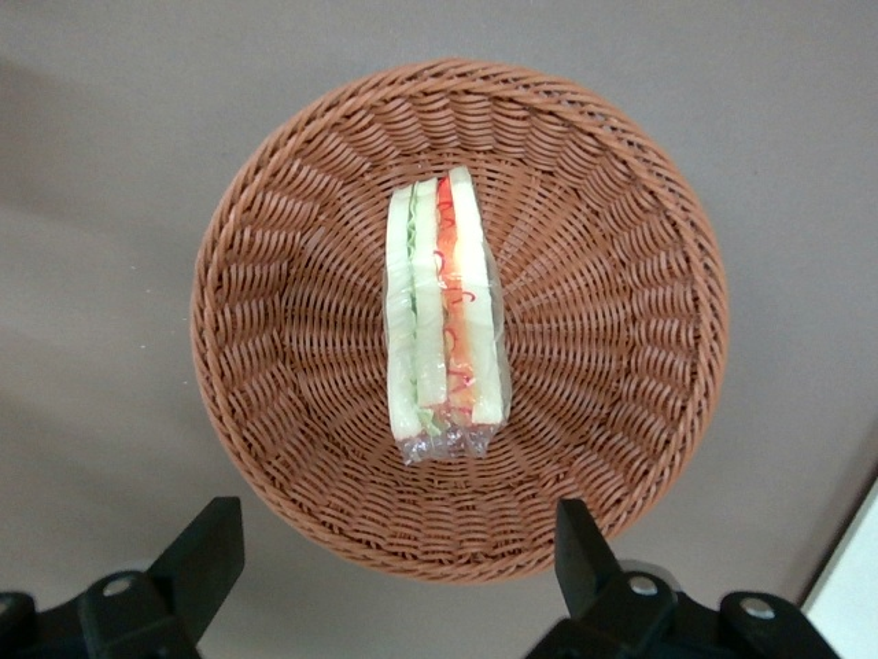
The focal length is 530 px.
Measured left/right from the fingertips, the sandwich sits 0.5 inches right.
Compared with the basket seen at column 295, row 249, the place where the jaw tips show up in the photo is lower.
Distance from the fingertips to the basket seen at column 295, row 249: 8.2 inches.
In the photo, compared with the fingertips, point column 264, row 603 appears lower.
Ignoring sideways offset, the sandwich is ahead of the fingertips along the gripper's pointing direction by 3.4 inches.
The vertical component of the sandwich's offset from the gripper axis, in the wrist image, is 2.1 inches up.
